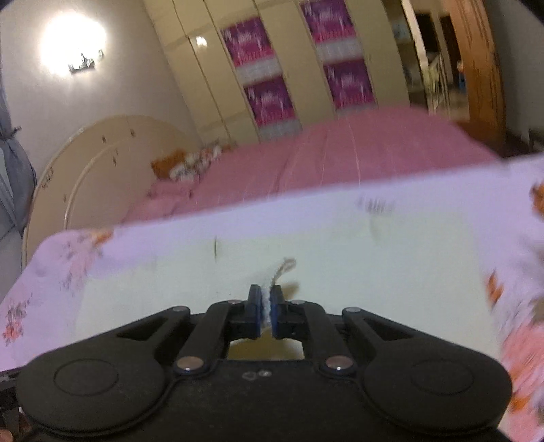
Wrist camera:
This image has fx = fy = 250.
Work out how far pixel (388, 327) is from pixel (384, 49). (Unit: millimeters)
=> 2506
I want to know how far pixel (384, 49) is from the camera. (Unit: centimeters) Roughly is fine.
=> 166
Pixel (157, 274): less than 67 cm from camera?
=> Yep
